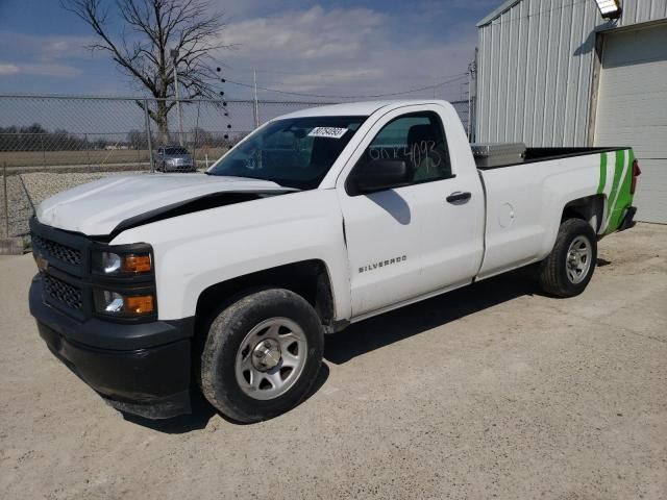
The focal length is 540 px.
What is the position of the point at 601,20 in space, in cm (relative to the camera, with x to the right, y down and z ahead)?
(452, -387, 911)

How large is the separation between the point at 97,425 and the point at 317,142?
2370mm

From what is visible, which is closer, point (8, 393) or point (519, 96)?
point (8, 393)

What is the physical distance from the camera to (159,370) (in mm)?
2801

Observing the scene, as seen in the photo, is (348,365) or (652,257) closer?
(348,365)

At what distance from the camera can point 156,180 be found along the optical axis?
3775 millimetres

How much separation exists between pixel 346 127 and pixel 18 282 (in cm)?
486

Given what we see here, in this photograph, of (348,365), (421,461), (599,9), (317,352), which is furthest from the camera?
(599,9)

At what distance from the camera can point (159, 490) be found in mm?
2734

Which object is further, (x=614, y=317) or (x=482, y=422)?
(x=614, y=317)

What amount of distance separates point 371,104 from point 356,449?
252 cm

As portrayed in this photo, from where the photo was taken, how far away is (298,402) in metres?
3.48

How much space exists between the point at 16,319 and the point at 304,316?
348 cm

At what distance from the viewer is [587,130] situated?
9.67m

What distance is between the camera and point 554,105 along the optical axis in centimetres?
1009

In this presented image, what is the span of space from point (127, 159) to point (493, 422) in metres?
9.94

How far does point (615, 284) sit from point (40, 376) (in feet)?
18.4

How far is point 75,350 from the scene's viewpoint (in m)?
2.89

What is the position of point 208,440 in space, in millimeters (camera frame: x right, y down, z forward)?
(-731, 1116, 3170)

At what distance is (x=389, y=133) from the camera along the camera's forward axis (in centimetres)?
395

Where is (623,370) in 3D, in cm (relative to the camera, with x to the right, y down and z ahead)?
(207, 86, 385)

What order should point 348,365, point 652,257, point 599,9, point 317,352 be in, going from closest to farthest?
point 317,352, point 348,365, point 652,257, point 599,9

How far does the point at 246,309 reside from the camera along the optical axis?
10.1 feet
